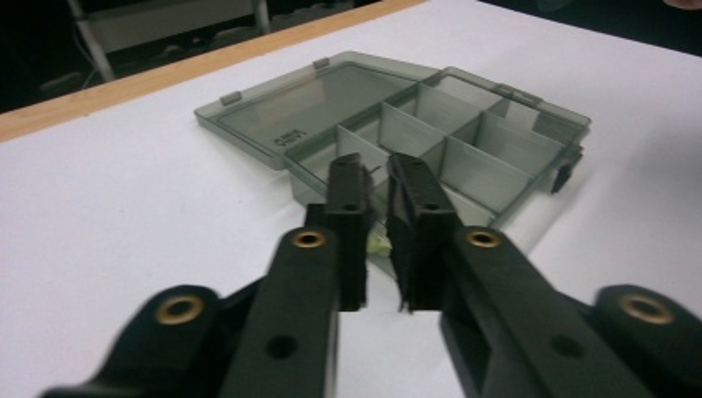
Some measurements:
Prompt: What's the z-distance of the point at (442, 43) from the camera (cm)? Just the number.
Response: 48.1

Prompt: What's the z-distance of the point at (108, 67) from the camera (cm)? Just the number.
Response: 139.8

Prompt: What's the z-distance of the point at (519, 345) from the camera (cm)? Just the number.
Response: 5.3

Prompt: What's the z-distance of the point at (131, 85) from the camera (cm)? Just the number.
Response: 42.4

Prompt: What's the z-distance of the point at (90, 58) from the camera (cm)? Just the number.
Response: 143.8

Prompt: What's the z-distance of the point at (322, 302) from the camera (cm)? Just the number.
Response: 6.1

